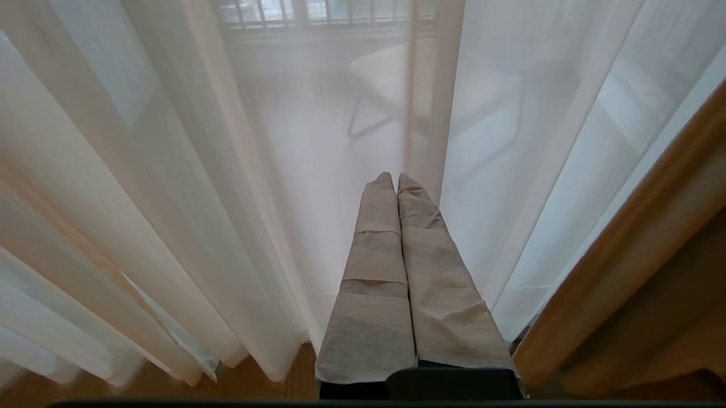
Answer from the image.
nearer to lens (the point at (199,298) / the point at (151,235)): the point at (151,235)
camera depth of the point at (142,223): 24.8 inches
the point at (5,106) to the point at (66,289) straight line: 13.8 inches
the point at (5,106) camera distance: 17.3 inches
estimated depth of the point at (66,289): 25.4 inches
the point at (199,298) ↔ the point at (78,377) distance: 26.1 inches
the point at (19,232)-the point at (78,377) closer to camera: the point at (19,232)
